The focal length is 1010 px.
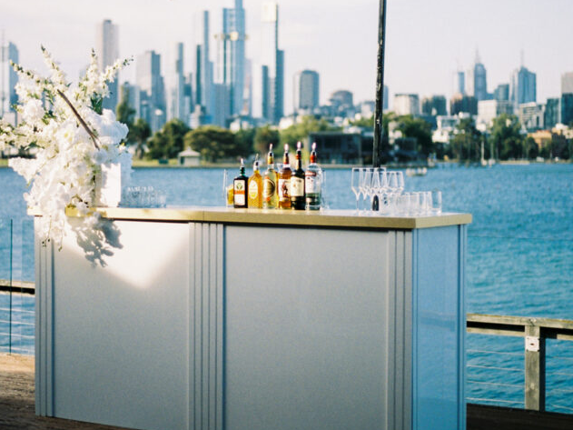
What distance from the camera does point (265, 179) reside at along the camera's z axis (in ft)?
15.1

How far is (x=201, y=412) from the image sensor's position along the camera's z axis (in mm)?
4437

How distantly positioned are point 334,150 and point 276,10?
660 inches

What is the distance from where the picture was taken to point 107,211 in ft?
15.2

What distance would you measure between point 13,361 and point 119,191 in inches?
82.4

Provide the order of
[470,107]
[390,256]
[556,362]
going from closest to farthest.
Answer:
[390,256] → [556,362] → [470,107]

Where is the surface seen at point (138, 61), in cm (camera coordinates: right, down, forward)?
(-744, -772, 5018)

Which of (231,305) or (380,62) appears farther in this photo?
(380,62)

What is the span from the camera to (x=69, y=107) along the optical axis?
4760 mm

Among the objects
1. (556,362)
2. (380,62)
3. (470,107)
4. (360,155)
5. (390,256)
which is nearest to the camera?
(390,256)

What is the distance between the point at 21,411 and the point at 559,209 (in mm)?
50893

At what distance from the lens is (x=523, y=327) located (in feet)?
19.5

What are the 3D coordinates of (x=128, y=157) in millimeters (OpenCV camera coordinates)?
(-753, -272, 4764)

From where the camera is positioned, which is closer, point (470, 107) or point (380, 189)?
point (380, 189)

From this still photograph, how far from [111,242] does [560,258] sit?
116 inches

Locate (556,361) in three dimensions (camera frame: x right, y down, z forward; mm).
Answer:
(3508, 1901, 13427)

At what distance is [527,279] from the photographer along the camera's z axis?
8.15m

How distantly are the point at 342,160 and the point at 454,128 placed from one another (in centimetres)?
717

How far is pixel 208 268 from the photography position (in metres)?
4.37

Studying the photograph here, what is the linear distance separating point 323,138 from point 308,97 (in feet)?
27.0

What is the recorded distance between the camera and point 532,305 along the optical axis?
26.8 ft

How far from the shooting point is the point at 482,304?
21.0 m

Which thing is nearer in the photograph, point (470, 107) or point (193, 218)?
point (193, 218)
